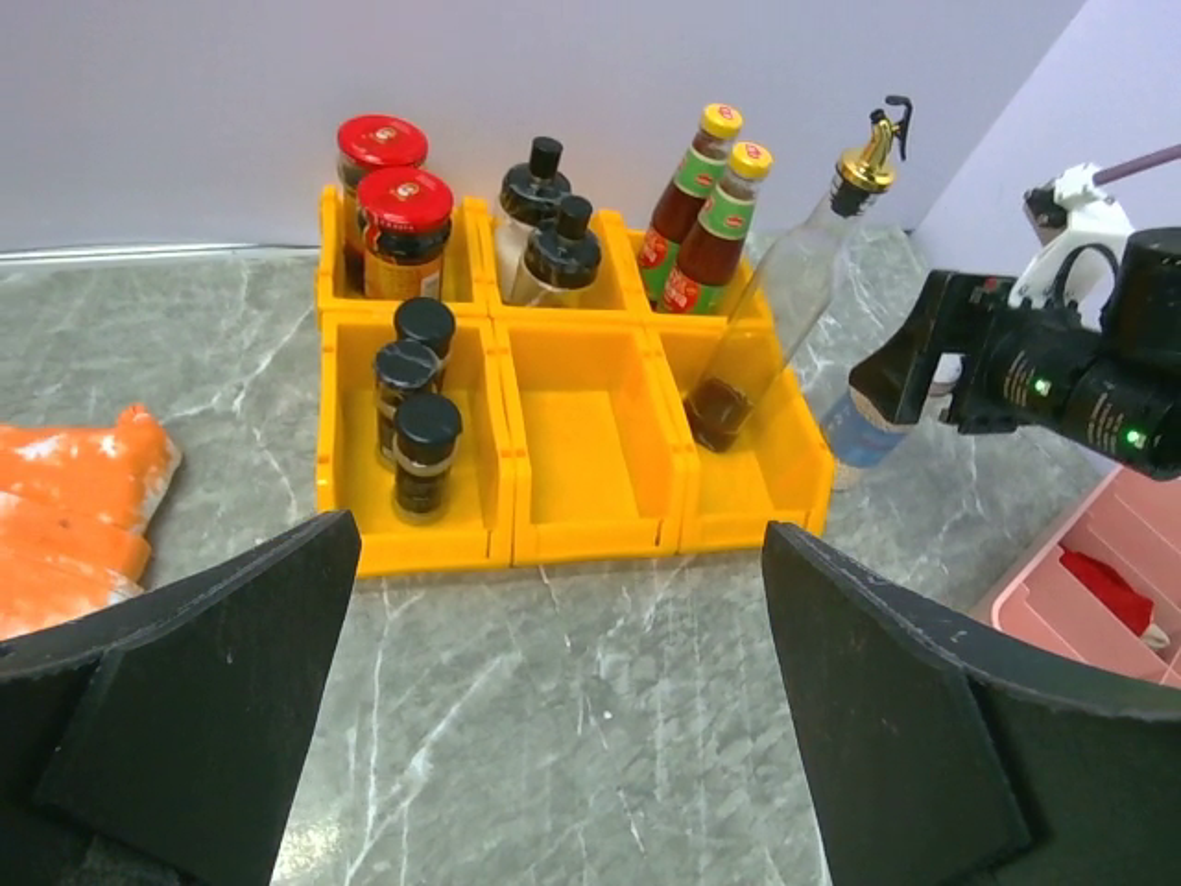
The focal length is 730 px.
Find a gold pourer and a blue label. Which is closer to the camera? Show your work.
Gold pourer: at (868, 167), depth ≈ 42.1 cm
Blue label: at (858, 443), depth ≈ 57.6 cm
Depths: 42.1 < 57.6
Closer to the camera: gold pourer
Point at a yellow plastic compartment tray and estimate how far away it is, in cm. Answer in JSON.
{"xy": [473, 534], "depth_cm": 47.1}
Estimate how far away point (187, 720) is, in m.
0.087
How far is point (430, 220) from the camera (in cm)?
49.2
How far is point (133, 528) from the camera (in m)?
0.434
